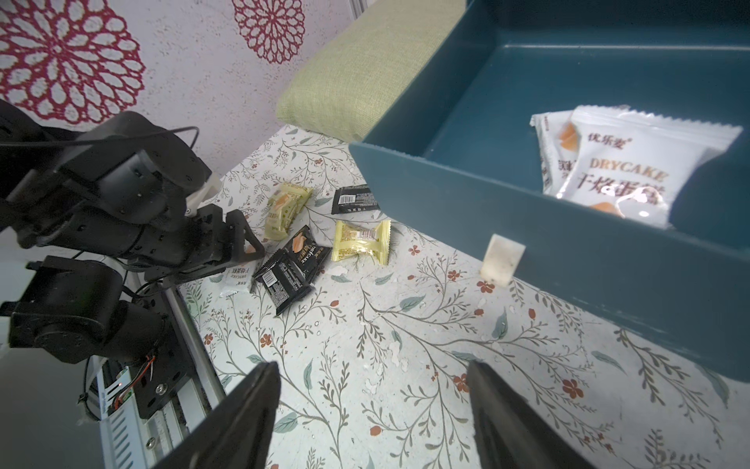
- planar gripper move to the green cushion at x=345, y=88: 0.044 metres left / 0.089 metres up
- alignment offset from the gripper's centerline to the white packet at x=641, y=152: 0.120 metres right / 0.064 metres up
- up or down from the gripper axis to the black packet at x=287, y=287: Down
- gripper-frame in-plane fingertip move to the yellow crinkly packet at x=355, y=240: 0.024 metres left / 0.076 metres down
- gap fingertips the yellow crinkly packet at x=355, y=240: 0.252 metres
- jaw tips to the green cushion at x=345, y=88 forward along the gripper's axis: 0.379 metres
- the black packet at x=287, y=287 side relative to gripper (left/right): Left
